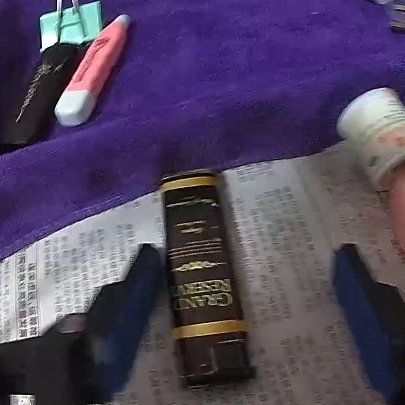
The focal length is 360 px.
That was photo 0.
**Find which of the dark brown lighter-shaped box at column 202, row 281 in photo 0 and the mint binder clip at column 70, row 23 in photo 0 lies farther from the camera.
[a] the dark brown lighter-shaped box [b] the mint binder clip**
[b]

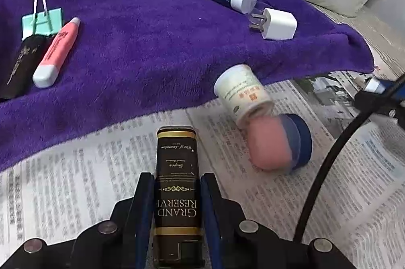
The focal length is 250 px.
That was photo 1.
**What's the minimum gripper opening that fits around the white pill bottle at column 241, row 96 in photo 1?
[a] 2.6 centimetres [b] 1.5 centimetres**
[a]

